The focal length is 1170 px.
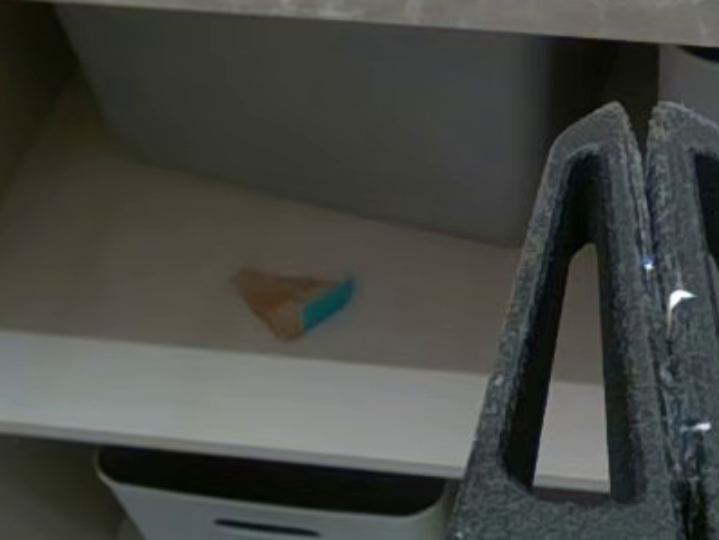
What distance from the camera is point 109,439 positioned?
2.534 feet

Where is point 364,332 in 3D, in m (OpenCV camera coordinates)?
(0.005, 0.041, 0.790)

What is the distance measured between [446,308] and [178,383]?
0.590 ft

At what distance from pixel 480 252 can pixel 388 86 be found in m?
0.16

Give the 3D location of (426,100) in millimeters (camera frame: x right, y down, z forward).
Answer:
(42, -105, 712)

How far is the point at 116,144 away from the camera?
91.7 centimetres

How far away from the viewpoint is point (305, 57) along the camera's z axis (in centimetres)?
72.1

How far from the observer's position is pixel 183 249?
85.0cm

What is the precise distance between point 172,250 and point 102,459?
0.517 ft

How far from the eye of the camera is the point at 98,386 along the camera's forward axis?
2.580 feet

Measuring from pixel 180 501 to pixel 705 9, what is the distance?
0.62 m

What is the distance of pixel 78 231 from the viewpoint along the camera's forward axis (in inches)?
34.36

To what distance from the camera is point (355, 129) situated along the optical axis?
2.493 ft

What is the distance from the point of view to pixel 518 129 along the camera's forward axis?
2.330ft

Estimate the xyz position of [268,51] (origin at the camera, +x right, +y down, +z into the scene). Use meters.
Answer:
(-0.055, -0.136, 0.726)

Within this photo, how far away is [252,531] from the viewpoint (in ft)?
2.90
